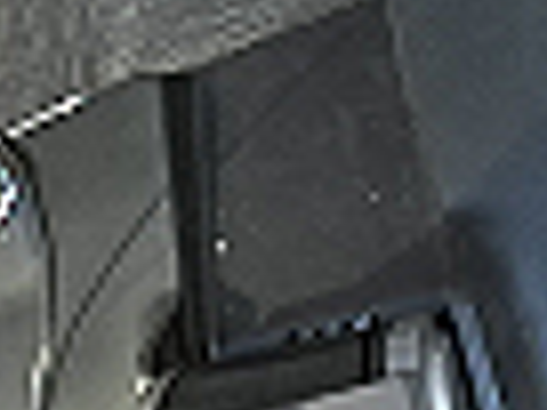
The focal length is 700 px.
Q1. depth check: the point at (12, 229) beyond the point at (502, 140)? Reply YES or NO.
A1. YES

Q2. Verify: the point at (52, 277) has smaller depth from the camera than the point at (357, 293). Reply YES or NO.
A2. NO

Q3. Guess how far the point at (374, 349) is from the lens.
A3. 34.8 centimetres

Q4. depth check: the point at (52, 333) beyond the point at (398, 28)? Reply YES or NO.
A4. YES

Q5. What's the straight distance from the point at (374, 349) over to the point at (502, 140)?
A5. 15.8 centimetres

